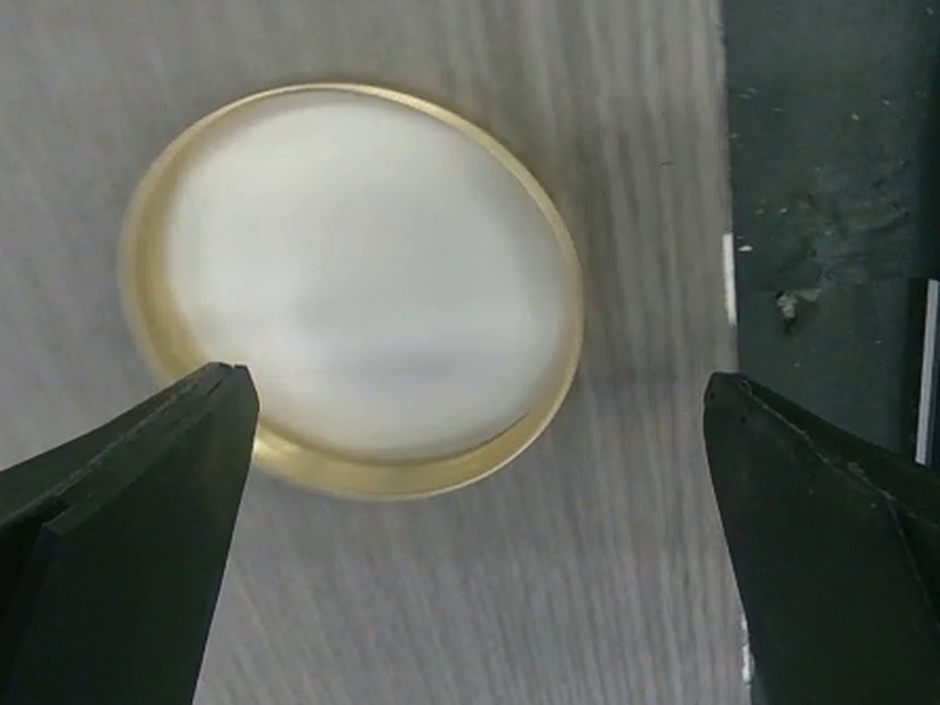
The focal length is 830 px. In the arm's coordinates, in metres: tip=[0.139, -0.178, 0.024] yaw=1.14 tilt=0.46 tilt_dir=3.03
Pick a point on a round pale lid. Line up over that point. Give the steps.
Round pale lid: pixel (359, 289)
Going straight down, the gripper lands at: (490, 341)
Error right in the picture ≈ -0.026 m
Error up in the picture ≈ 0.010 m
Picture right, in the arm's axes = (cos(yaw), sin(yaw)) = (cos(1.14), sin(1.14)) = (0.418, 0.909)
Picture up, in the arm's axes = (-sin(yaw), cos(yaw)) = (-0.909, 0.418)
Move = error right × picture right + error up × picture up = -0.026 × (0.418, 0.909) + 0.010 × (-0.909, 0.418) = (-0.020, -0.019) m
Target = tip + move = (0.139, -0.178) + (-0.020, -0.019) = (0.119, -0.197) m
Length of the move = √((-0.020)² + (-0.019)²) = 0.028 m
Already lined up (within 0.02 m)? 0.028 ≥ 0.02, so no
